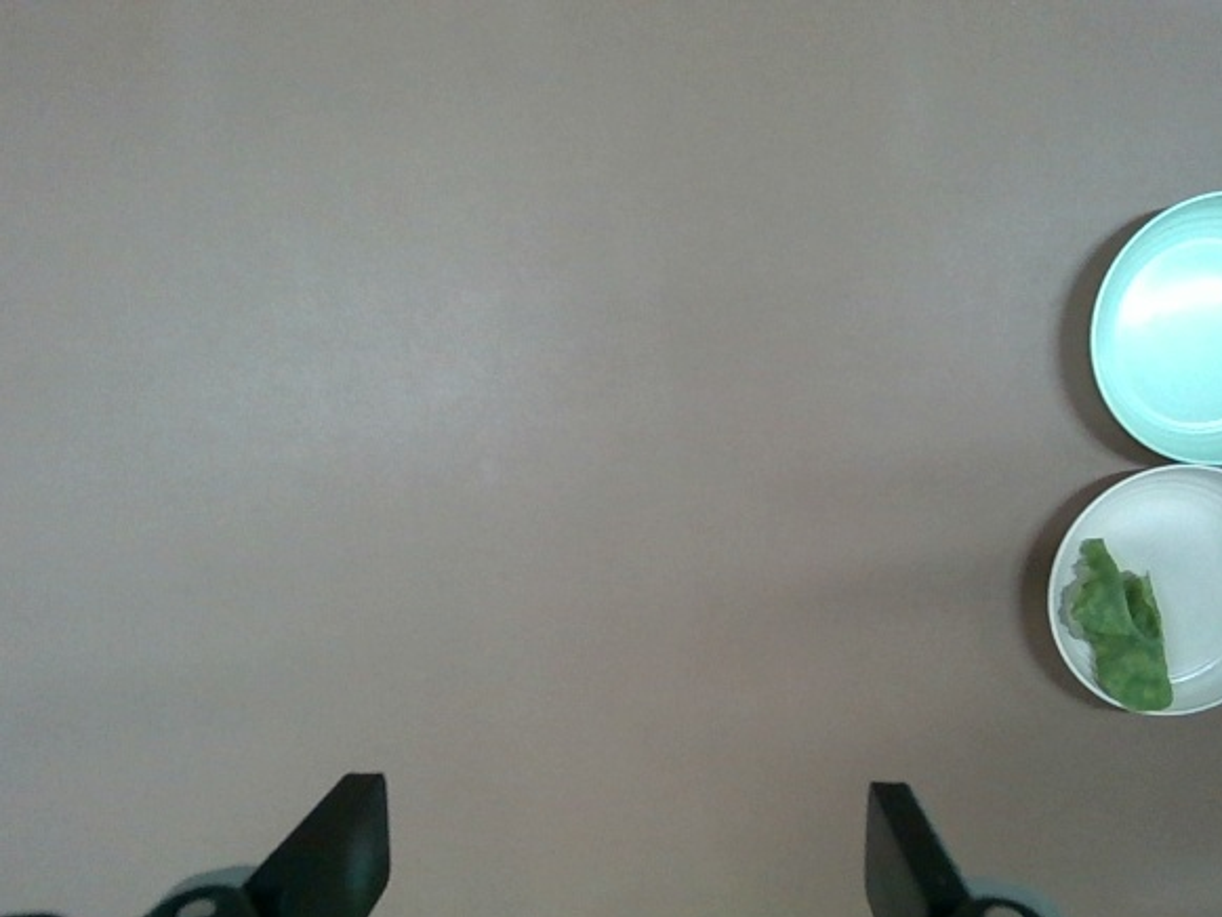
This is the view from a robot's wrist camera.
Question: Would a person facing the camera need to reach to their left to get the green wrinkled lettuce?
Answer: yes

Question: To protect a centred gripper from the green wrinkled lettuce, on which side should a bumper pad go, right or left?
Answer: right

